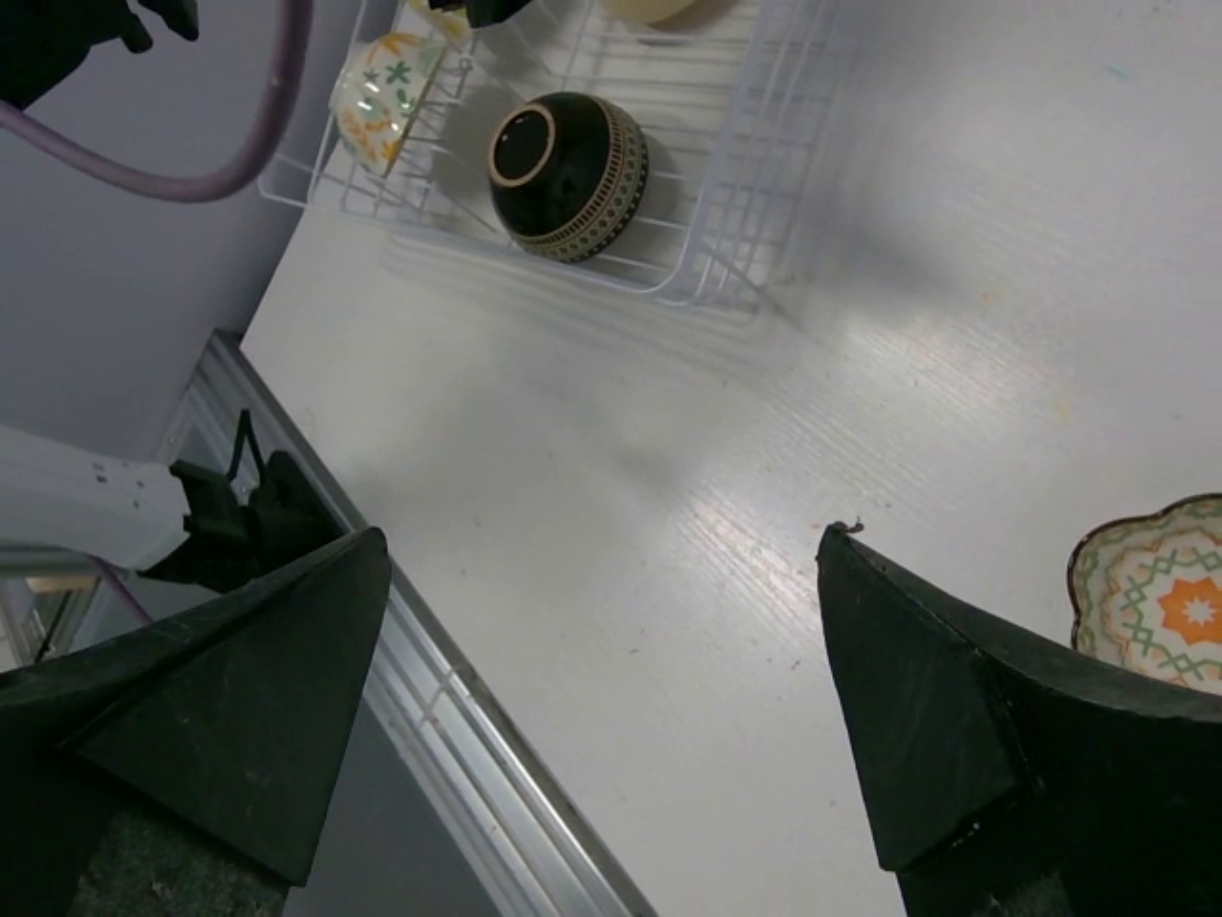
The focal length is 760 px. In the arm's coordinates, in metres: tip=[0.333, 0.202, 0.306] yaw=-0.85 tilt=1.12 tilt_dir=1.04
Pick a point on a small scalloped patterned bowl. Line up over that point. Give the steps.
Small scalloped patterned bowl: at (1142, 572)
Going straight down, the gripper lands at: (932, 561)
Gap right in the image ≈ 0.091 m
Gap up in the image ≈ -0.005 m
Image right, in the arm's axes = (cos(yaw), sin(yaw)) = (cos(-0.85), sin(-0.85)) = (0.660, -0.751)
Image up, in the arm's axes = (-sin(yaw), cos(yaw)) = (0.751, 0.660)
Move = gap right × image right + gap up × image up = 0.091 × (0.660, -0.751) + (-0.005) × (0.751, 0.660) = (0.056, -0.072) m
Goal = tip + move = (0.333, 0.202) + (0.056, -0.072) = (0.389, 0.130) m
Length of the move = √(0.056² + (-0.072)²) = 0.091 m
Already lined up (within 0.02 m)? 0.091 ≥ 0.02, so no
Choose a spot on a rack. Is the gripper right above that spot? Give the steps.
Rack: at (728, 90)
Going straight down, the gripper lands at: (932, 561)
Gap right in the image ≈ -0.106 m
Gap up in the image ≈ 0.303 m
Image right, in the arm's axes = (cos(yaw), sin(yaw)) = (cos(-0.85), sin(-0.85)) = (0.660, -0.751)
Image up, in the arm's axes = (-sin(yaw), cos(yaw)) = (0.751, 0.660)
Move = gap right × image right + gap up × image up = -0.106 × (0.660, -0.751) + 0.303 × (0.751, 0.660) = (0.158, 0.280) m
Goal = tip + move = (0.333, 0.202) + (0.158, 0.280) = (0.491, 0.482) m
Length of the move = √(0.158² + 0.280²) = 0.322 m
Lined up (within 0.02 m)? 0.322 ≥ 0.02, so no
